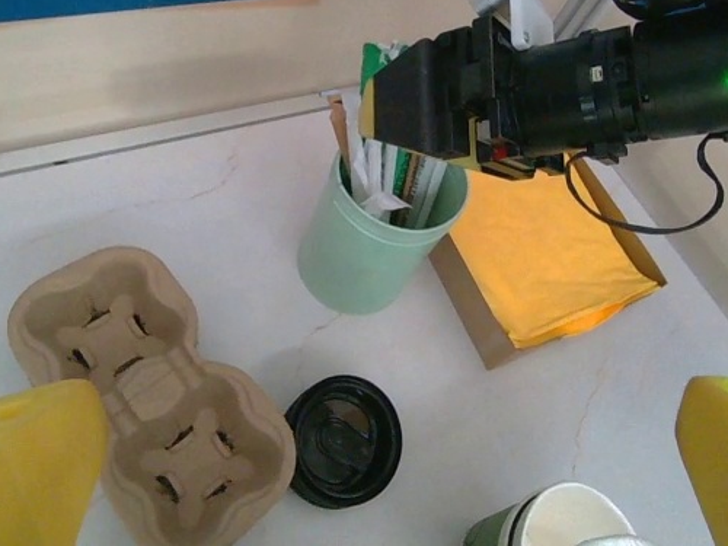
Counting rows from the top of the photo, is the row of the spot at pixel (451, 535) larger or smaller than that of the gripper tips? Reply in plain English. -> The row number is larger for the spot at pixel (451, 535).
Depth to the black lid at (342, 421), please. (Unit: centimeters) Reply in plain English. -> Looks like 43.9 centimetres.
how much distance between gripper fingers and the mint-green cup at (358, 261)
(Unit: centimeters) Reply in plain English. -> Looks like 35.2 centimetres.
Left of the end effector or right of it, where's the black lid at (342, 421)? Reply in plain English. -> The black lid at (342, 421)? left.
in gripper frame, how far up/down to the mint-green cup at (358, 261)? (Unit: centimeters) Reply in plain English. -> It's 16.6 centimetres down in the gripper's frame.
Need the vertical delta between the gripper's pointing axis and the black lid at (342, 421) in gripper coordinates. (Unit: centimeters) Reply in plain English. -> Approximately 27.5 centimetres down.
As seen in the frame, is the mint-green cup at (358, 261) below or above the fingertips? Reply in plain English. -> The mint-green cup at (358, 261) appears above the fingertips in the frame.
